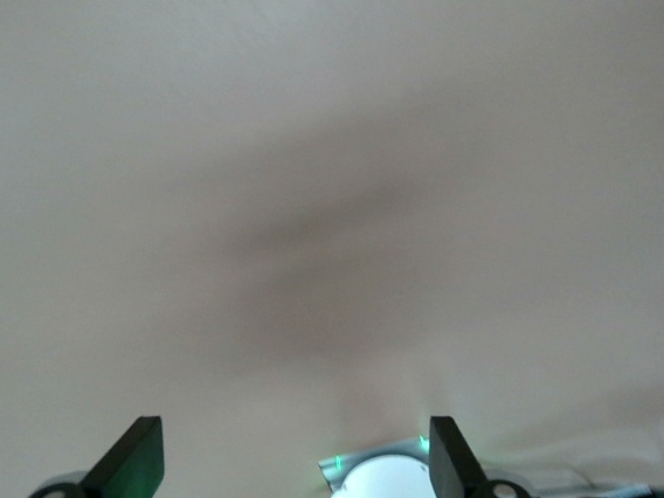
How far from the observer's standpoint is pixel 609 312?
609mm

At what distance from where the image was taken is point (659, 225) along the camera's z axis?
1.829 feet

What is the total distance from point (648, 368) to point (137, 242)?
2.365ft

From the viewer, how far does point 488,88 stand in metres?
0.473

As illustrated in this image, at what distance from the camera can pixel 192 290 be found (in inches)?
21.54

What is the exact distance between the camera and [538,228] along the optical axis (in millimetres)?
546

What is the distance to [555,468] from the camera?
0.737 metres

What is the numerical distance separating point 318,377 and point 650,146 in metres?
0.489

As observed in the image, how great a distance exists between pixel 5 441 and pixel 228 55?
2.001 feet

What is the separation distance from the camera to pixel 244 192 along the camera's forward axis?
0.501 m

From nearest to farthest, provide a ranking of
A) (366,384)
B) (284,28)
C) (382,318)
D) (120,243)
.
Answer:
(284,28), (120,243), (382,318), (366,384)

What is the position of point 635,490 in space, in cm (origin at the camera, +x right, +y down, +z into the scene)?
(52.0, 41.4, 77.5)

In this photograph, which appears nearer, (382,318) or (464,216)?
(464,216)

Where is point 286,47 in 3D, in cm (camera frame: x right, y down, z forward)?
(-4.4, -19.7, 44.2)

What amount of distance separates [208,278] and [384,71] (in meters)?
0.306

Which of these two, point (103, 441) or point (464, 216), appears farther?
point (103, 441)

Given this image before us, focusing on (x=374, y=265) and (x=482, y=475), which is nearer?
(x=482, y=475)

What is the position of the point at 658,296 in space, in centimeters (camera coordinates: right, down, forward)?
(43.5, 6.3, 60.3)

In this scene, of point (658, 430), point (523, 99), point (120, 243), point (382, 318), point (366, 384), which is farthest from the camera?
point (658, 430)

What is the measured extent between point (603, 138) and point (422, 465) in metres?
0.510

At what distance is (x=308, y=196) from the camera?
0.510 metres

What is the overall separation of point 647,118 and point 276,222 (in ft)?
1.399

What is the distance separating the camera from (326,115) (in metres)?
0.473
